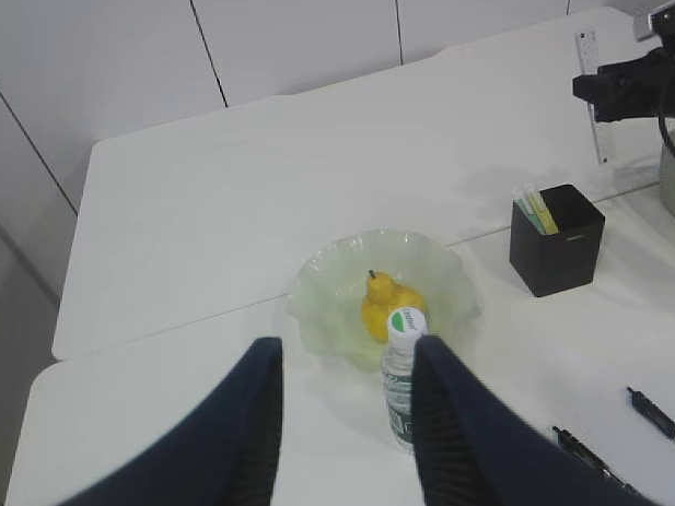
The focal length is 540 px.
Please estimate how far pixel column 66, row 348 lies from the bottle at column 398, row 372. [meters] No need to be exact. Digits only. 0.50
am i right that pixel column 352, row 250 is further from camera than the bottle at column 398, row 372 Yes
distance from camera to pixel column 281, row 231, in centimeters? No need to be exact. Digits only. 83
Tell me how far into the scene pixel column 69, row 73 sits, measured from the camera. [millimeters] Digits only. 1049
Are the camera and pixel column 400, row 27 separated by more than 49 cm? Yes
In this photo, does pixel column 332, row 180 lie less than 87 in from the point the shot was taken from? Yes
